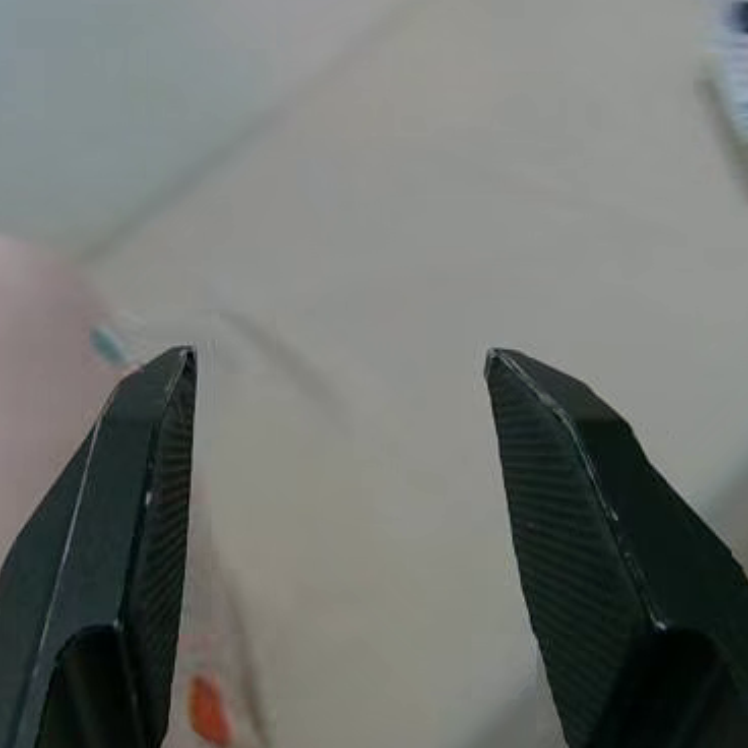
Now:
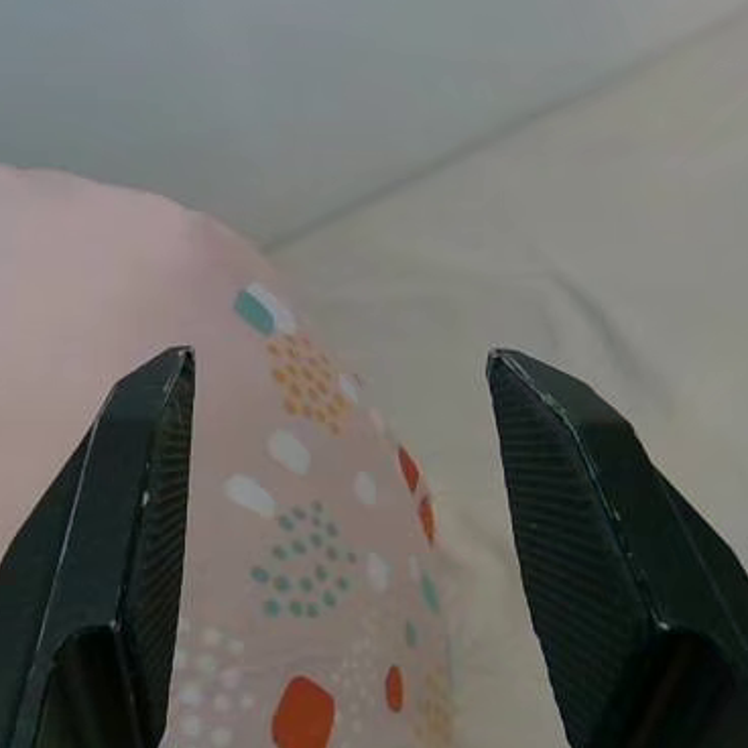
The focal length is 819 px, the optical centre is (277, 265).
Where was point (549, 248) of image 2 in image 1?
[213, 282]
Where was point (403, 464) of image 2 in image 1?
hidden
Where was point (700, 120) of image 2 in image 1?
[319, 148]
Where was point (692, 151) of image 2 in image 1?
[316, 175]
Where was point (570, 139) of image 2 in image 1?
[220, 182]
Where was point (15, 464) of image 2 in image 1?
out of view
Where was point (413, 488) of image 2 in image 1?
hidden
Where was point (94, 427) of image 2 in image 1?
on the gripper
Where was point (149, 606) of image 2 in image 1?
on the gripper
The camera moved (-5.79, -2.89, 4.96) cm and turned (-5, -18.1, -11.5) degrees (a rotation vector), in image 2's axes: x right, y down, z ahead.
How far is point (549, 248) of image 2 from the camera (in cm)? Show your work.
In image 1: (213, 282)
Lens distortion: small
Without the rotation = (213, 282) rotated by (5, 18.1, 11.5) degrees = (479, 223)
Disparity in x = 479 - 549 = -70 px
Pixels from centre = 479 - 277 = 202 px
Depth = (focal length * move right - pixels from centre * move ahead) / disparity = (819 * (-5.79) - 202 * 4.96) / (-70) = (-4742.01 - 1001.92) / (-70) = -5743.93 / (-70) = 82.1 cm
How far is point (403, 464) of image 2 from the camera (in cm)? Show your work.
In image 1: hidden, so can't triangulate
Depth by eye ≈ 47.1 cm
